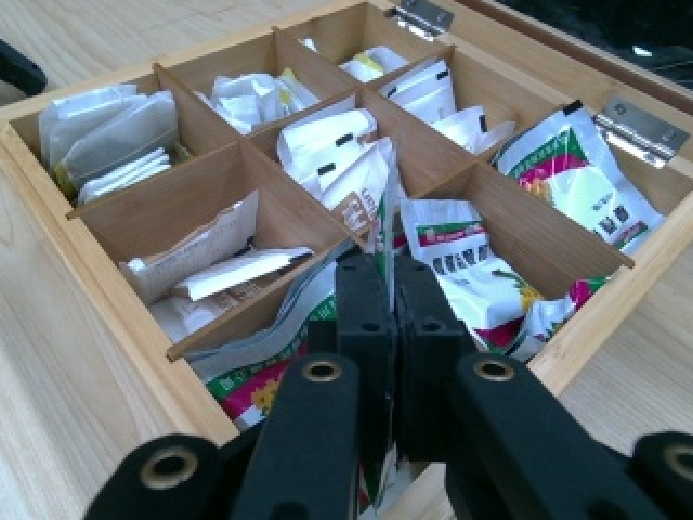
Question: Without touching the camera, which way should the packet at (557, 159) be moved sideways so that it's centred horizontally in the frame?
Answer: left

Question: Toward the hinge at (639, 133), how far does the packet at (557, 159) need to go in each camera direction: left/right, up/down, forward/back? [mm]
Answer: right: 38, then up: 12, then back: 0

Question: For grasp planning: is the width of the hinge more than 30 mm?
Answer: No

